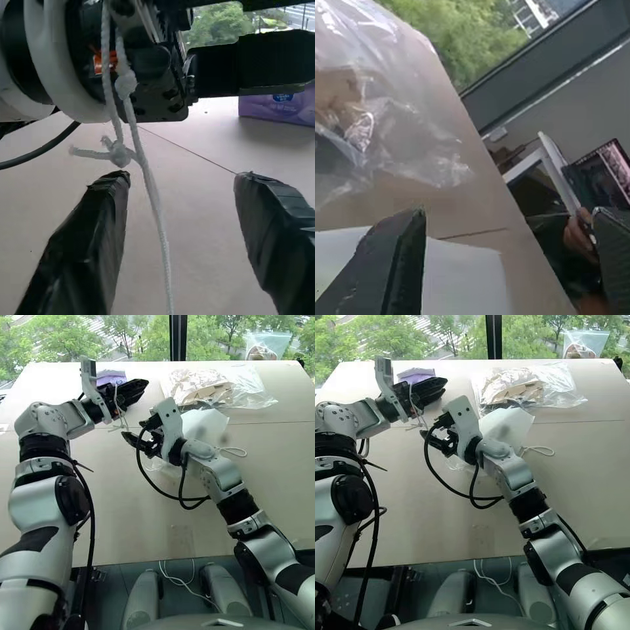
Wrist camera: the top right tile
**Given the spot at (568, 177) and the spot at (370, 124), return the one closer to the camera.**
the spot at (370, 124)

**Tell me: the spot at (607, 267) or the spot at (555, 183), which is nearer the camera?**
the spot at (607, 267)

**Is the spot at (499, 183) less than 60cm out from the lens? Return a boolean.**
false

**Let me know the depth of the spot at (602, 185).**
about 106.9cm

